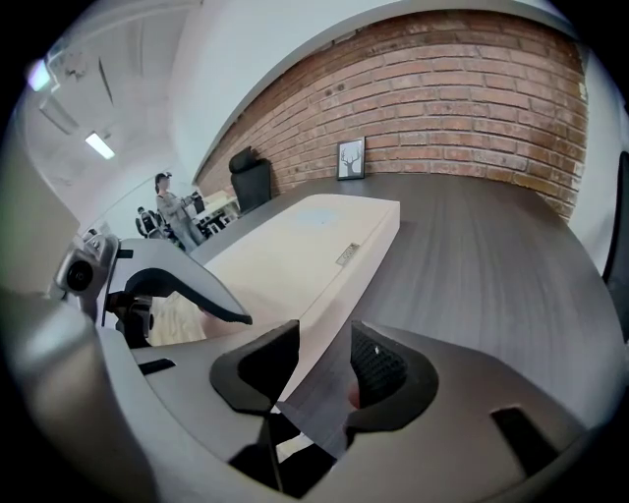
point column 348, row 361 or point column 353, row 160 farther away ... Point column 353, row 160.
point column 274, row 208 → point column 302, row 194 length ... 0.16 metres.
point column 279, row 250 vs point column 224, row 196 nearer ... Point column 279, row 250.
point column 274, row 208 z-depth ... 0.61 metres.
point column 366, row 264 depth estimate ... 0.17 metres.
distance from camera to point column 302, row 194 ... 0.68 metres.
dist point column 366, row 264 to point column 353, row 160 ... 0.65 metres.
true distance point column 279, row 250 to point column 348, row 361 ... 0.14 metres.
